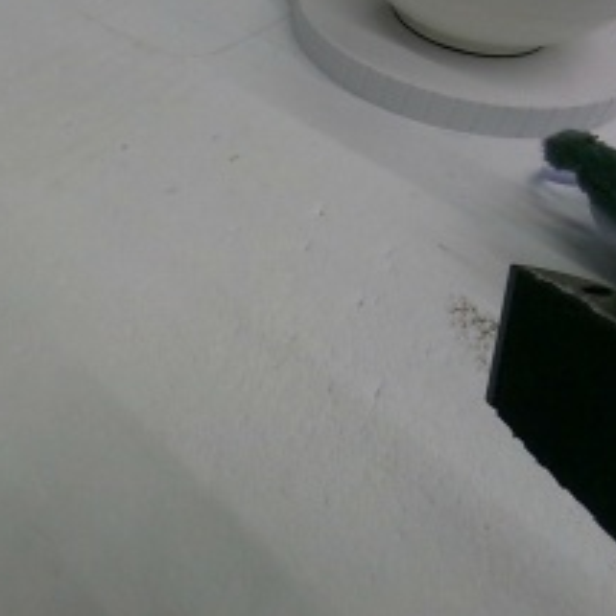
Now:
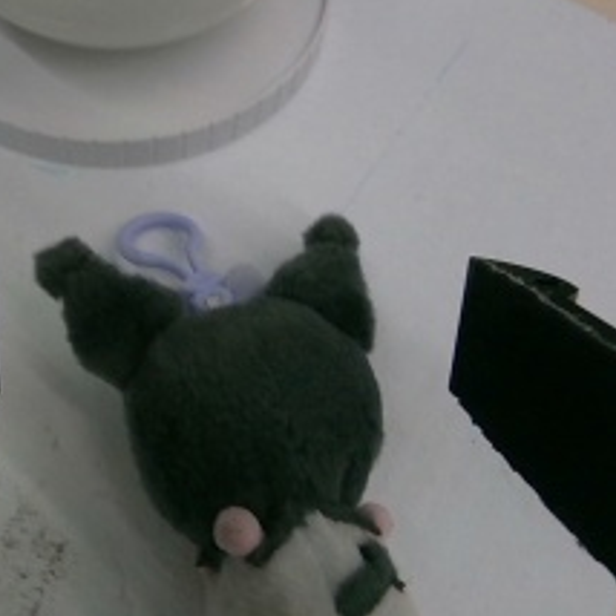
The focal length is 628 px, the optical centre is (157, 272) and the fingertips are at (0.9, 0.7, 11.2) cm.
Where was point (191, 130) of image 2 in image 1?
[580, 105]
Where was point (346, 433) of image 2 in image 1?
out of view
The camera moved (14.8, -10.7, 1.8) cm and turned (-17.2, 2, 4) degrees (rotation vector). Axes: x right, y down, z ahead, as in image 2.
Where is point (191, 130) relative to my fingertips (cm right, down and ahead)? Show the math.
Match in image 1: (580, 105)
Lens distortion: small
With the camera's turn undone = (580, 105) rotated by (17.2, -2, -4) degrees = (586, -149)
Shift in x = 586 − 191 = 395 px
Pixels from centre = 586 − 157 = 429 px
Depth = (focal length × move right − pixels from centre × move ahead) ÷ shift = (628 × 14.8 − 429 × 1.8) ÷ 395 = (9294.4 − 772.2) ÷ 395 = 8522.2 ÷ 395 = 21.6 cm
Right of the camera = (x − centre x) × depth ÷ focal length = (191 − 157) × 21.6 ÷ 628 = 1.2 cm
Down from the camera = (y − centre y) × depth ÷ focal length = (130 − 272) × 21.6 ÷ 628 = -4.9 cm
From the fingertips = (right, down, depth) − fingertips = (1.2, -4.9, 21.6) − (0.9, 0.7, 11.2) = (0.3, -5.6, 10.4) cm
Would closing now pinch that exact spot? no
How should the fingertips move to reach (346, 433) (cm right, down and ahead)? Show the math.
Match in image 1: out of view, so can't triangulate
Depth ≈ 14.0 cm
Right of the camera = (x − centre x) × depth ÷ focal length = (346 − 157) × 14.0 ÷ 628 = 4.2 cm
Down from the camera = (y − centre y) × depth ÷ focal length = (433 − 272) × 14.0 ÷ 628 = 3.6 cm
From the fingertips = (right, down, depth) − fingertips = (4.2, 3.6, 14.0) − (0.9, 0.7, 11.2) = (3.3, 2.9, 2.8) cm
Would closing now pinch that exact spot? no
